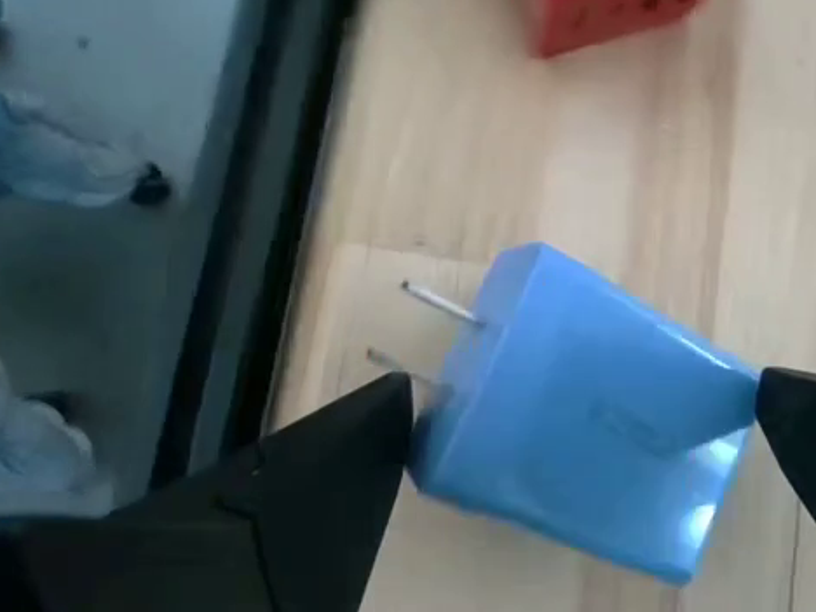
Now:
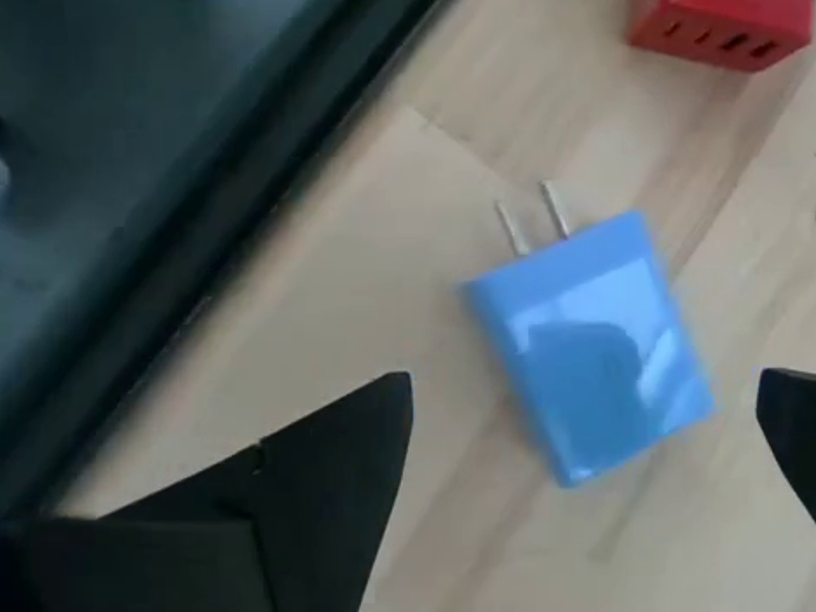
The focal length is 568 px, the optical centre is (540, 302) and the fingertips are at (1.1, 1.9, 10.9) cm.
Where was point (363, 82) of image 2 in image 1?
[286, 240]
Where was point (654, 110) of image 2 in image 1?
[605, 109]
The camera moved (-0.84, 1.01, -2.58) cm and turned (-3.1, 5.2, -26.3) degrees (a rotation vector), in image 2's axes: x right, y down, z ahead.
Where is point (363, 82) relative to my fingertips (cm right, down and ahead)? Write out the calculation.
Match in image 1: (286, 240)
Lens distortion: small
Without the rotation = (286, 240) rotated by (3.1, -5.2, 26.3) degrees = (284, 82)
Parallax in x = 284 − 363 = -79 px
Pixels from centre = 284 − 540 = -256 px
Depth = (focal length × move right − pixels from centre × move ahead) ÷ parallax = (568 × (-0.84) − (-256) × (-2.58)) ÷ (-79) = (-477.12 − 660.48) ÷ (-79) = -1137.6 ÷ (-79) = 14.4 cm
Right of the camera = (x − centre x) × depth ÷ focal length = (363 − 540) × 14.4 ÷ 568 = -4.5 cm
Down from the camera = (y − centre y) × depth ÷ focal length = (82 − 302) × 14.4 ÷ 568 = -5.6 cm
From the fingertips = (right, down, depth) − fingertips = (-4.5, -5.6, 14.4) − (1.1, 1.9, 10.9) = (-5.6, -7.5, 3.5) cm
Between the fingers? no
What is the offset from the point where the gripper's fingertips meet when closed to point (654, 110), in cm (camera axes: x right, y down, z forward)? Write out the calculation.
Match in image 1: (605, 109)
Lens distortion: small
Without the rotation = (605, 109) rotated by (3.1, -5.2, 26.3) degrees = (642, 116)
Parallax in x = 642 − 654 = -12 px
Pixels from centre = 642 − 540 = 102 px
Depth = (focal length × move right − pixels from centre × move ahead) ÷ parallax = (568 × (-0.84) − 102 × (-2.58)) ÷ (-12) = (-477.12 − (-263.16)) ÷ (-12) = -213.96 ÷ (-12) = 17.8 cm
Right of the camera = (x − centre x) × depth ÷ focal length = (654 − 540) × 17.8 ÷ 568 = 3.6 cm
Down from the camera = (y − centre y) × depth ÷ focal length = (110 − 302) × 17.8 ÷ 568 = -6.0 cm
From the fingertips = (right, down, depth) − fingertips = (3.6, -6.0, 17.8) − (1.1, 1.9, 10.9) = (2.5, -7.9, 6.9) cm
Between the fingers? no
